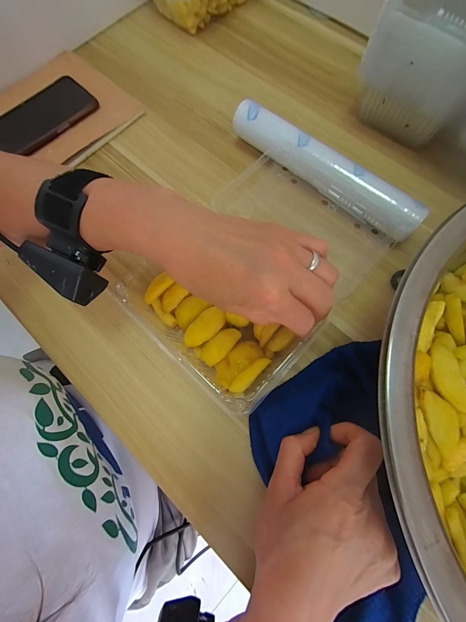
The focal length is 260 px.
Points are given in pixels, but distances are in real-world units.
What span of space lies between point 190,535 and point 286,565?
0.26 metres

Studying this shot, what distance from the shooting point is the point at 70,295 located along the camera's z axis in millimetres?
210

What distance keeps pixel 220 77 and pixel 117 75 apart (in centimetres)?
15.9

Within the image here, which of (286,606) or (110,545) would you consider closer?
(286,606)

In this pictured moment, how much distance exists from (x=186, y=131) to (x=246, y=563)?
1.613 ft

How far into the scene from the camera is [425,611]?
216 millimetres

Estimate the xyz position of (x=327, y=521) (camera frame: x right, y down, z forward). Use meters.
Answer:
(0.057, 0.128, 0.161)

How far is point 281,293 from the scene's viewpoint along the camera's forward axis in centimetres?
16.3

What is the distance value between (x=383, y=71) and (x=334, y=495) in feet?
1.38

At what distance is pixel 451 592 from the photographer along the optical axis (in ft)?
0.41

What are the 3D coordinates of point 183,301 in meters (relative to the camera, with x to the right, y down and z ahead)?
(-0.052, -0.010, 0.277)

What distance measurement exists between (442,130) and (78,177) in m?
0.40

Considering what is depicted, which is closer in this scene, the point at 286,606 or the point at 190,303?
the point at 286,606

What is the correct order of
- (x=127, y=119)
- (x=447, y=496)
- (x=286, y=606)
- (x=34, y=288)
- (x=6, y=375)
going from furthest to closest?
(x=127, y=119), (x=34, y=288), (x=6, y=375), (x=447, y=496), (x=286, y=606)

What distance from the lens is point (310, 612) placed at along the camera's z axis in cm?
15.8

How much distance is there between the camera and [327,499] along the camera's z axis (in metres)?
0.16

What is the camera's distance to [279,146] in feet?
1.01

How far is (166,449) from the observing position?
253mm

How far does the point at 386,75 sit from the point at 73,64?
0.43 m

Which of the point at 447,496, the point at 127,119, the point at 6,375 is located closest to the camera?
the point at 447,496

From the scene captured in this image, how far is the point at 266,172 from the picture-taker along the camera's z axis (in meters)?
0.30

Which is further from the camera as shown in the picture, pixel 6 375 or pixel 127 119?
pixel 127 119

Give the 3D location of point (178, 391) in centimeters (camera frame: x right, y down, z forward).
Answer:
(-5.6, 8.2, 26.8)
